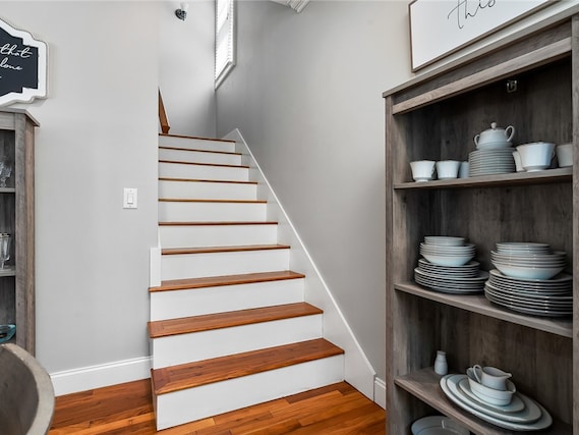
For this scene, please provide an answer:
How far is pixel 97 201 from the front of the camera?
1960mm

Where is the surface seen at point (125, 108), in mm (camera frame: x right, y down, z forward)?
(-941, -626, 2016)

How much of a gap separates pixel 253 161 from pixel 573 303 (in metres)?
2.94

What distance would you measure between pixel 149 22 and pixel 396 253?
1937 mm

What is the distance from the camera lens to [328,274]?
218 centimetres

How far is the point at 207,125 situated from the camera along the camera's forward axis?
208 inches

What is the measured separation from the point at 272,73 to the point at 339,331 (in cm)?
221

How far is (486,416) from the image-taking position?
102 cm

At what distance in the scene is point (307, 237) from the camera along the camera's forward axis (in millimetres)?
2430

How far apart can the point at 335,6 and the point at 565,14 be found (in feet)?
5.19

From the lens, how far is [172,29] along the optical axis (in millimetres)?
5038

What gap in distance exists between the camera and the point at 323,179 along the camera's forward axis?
2240mm

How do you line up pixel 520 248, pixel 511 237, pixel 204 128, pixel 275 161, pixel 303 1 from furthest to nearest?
pixel 204 128, pixel 275 161, pixel 303 1, pixel 511 237, pixel 520 248

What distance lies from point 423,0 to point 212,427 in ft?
6.74

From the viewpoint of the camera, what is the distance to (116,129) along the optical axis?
6.55 feet

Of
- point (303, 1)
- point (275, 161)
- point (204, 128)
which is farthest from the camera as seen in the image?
point (204, 128)

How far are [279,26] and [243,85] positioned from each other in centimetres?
107

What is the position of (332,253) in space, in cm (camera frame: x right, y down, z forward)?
(26, 22, 215)

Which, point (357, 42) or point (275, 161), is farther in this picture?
point (275, 161)

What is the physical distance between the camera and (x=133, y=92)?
6.68 feet

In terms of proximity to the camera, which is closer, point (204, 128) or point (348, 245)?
point (348, 245)

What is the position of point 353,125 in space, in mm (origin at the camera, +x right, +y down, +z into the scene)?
(355, -507, 1926)

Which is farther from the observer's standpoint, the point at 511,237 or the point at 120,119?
the point at 120,119
